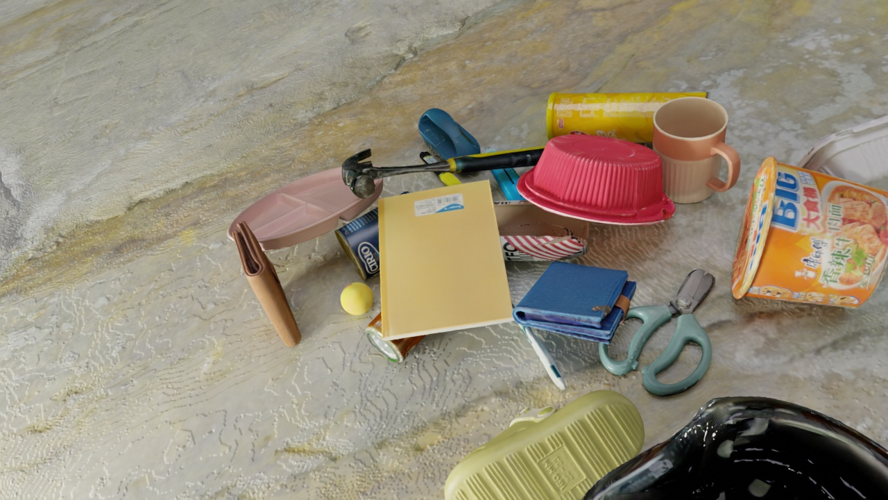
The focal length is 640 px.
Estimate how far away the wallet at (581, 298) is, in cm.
69.2
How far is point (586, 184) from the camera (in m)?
0.735
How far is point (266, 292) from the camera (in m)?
0.757
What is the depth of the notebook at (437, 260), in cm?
73.9
